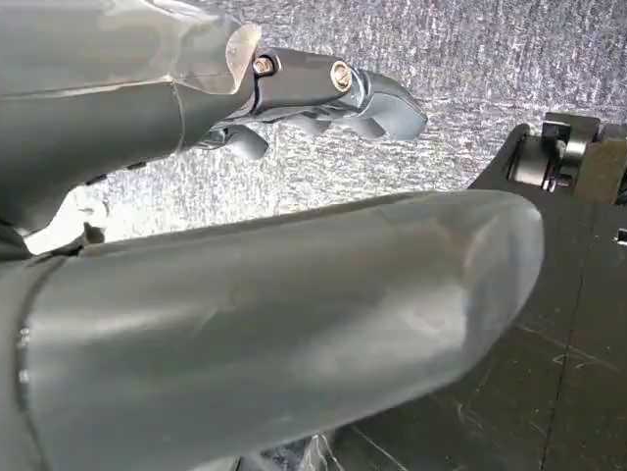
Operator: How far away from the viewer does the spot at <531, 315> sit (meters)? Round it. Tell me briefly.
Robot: Roughly 0.12 meters from the viewpoint.
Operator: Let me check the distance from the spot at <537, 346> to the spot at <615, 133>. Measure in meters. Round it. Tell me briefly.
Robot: 0.11 meters
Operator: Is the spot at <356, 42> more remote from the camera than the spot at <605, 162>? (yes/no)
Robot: Yes.
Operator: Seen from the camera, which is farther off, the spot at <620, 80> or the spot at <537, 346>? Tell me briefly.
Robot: The spot at <620, 80> is the more distant one.
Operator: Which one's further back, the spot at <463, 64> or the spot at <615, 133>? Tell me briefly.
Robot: The spot at <463, 64> is further away.
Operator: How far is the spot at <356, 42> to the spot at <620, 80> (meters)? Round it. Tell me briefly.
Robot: My estimate is 0.35 meters.
